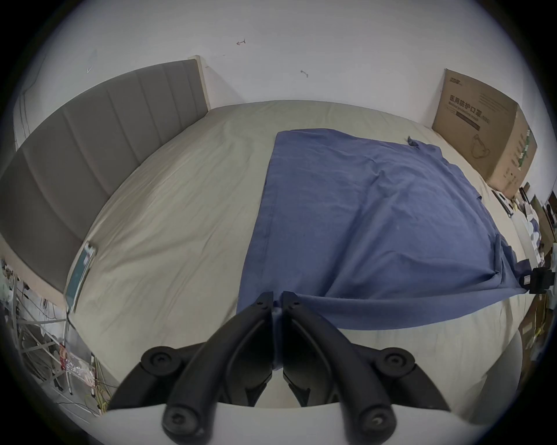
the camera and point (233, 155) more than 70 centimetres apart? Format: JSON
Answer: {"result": false}
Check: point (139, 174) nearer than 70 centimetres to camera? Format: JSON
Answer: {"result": true}
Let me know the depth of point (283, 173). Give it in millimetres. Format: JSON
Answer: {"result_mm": 281}
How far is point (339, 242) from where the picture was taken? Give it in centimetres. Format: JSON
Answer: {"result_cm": 18.5}
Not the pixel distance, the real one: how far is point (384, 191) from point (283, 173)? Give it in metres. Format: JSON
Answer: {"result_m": 0.177}
